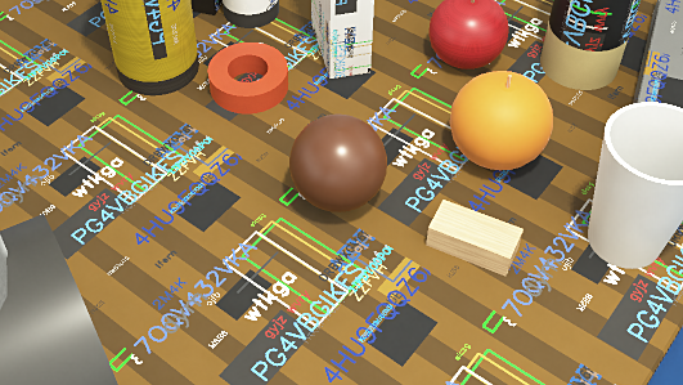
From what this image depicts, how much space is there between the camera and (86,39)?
745mm

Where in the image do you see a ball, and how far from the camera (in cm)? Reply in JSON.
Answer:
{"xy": [338, 162], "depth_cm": 58.1}

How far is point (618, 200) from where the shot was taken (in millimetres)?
557

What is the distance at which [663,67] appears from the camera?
675 mm

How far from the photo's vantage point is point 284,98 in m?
0.702

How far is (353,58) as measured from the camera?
27.76 inches

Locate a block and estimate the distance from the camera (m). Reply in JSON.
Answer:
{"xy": [473, 237], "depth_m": 0.594}

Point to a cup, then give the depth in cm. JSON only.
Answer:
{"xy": [638, 198], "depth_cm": 54.3}

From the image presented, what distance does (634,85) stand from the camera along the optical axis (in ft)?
2.349

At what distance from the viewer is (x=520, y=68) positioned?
72.7 cm

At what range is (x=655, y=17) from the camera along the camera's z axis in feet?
2.374

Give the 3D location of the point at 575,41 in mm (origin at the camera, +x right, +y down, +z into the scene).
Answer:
(174, -113, 680)
